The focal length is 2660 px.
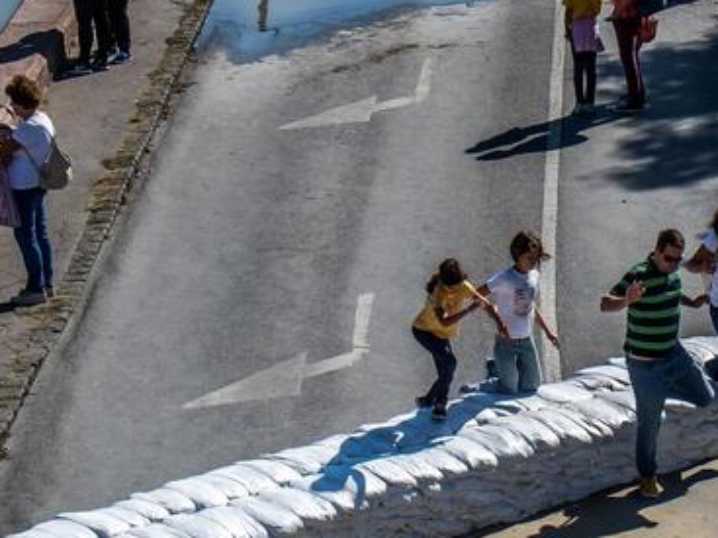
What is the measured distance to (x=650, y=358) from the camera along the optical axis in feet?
51.8

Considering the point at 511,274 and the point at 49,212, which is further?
the point at 49,212

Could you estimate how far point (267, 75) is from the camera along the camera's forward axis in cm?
2634

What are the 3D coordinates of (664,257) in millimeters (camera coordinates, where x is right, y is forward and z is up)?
(1806, 15700, 68)

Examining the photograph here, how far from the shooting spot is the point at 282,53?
2708 centimetres

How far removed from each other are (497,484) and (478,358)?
298 centimetres

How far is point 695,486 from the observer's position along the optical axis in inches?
642

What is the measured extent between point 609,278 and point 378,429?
4279 mm

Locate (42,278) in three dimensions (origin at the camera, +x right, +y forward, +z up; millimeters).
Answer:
(-2380, 20315, -71)

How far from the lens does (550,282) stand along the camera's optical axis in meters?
20.1

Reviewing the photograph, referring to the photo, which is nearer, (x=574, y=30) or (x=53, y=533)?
(x=53, y=533)

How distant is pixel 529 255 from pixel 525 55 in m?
10.2

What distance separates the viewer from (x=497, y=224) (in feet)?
70.3

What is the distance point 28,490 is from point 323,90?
9.29m

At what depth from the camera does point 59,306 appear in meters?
20.2

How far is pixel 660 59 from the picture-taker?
25700 mm

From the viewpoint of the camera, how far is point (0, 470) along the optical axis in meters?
17.4

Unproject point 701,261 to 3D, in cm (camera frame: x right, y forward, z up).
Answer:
(212, 1640, 5)

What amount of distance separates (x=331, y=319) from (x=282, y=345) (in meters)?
0.57

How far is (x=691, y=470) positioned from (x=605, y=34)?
1087 cm
